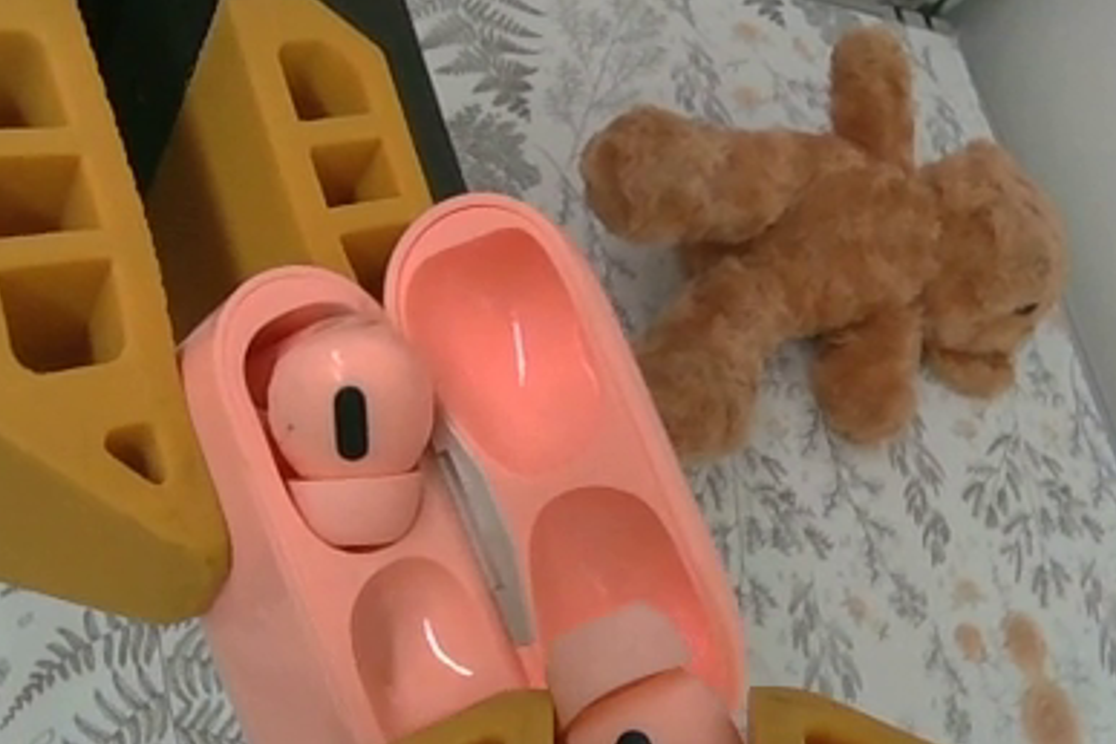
With 12 o'clock as straight ahead, which is closer to the direction of the brown teddy bear for a viewer in front of the camera looking back at it: 9 o'clock or 3 o'clock?
=> 9 o'clock
Tap the brown teddy bear on its left side, camera view. Does the brown teddy bear end up farther or closer, relative to the earbud at (347, 384)?
=> farther
Suppose someone stood far beyond both objects, looking straight back toward the camera. Which would be nearer to them, the earbud at (347, 384) or the brown teddy bear?
=> the brown teddy bear
If the picture loses rows of pixels from its bottom, does the earbud at (347, 384) outlast the brown teddy bear?
=> no
For which would a laser rangefinder at the camera measure a shorter light flight time: the earbud at (347, 384) or the brown teddy bear?
=> the earbud
